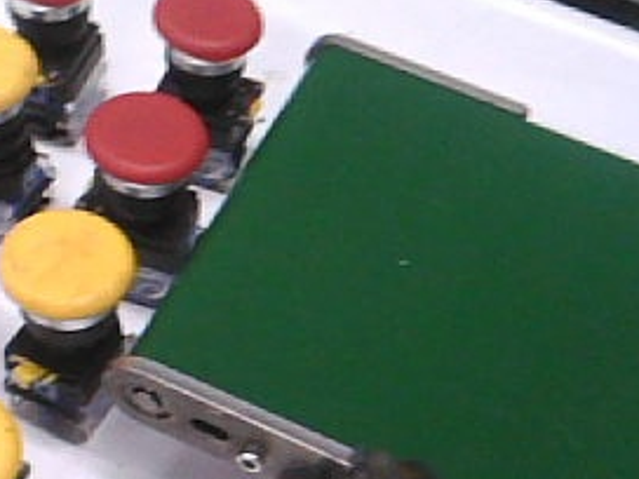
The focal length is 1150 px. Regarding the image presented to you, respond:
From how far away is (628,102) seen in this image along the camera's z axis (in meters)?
0.51

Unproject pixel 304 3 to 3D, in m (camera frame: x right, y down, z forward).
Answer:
(-0.007, -0.106, 0.522)

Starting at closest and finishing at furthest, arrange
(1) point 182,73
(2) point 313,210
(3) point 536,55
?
(2) point 313,210 → (1) point 182,73 → (3) point 536,55

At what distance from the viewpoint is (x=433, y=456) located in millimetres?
311

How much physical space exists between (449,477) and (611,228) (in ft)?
0.37

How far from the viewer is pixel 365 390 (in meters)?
0.32

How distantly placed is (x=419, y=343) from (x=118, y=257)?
0.296ft

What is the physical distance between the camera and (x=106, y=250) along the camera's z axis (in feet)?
1.09

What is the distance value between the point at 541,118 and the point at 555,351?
0.18m

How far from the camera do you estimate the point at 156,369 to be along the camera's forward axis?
0.31m

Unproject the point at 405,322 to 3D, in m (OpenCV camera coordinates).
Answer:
(0.025, 0.025, 0.338)

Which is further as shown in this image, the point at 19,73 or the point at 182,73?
the point at 182,73

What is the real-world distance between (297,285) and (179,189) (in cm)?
5.5

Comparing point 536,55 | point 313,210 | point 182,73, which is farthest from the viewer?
point 536,55

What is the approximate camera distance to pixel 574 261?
36.2 cm

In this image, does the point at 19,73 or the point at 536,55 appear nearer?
the point at 19,73

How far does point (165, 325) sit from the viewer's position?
1.065 ft

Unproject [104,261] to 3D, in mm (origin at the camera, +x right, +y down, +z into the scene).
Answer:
(-61, 6, 329)

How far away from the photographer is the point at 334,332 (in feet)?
1.09

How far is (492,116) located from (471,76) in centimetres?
11.5

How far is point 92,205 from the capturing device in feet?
1.27

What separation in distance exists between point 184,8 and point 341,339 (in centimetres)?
13.8
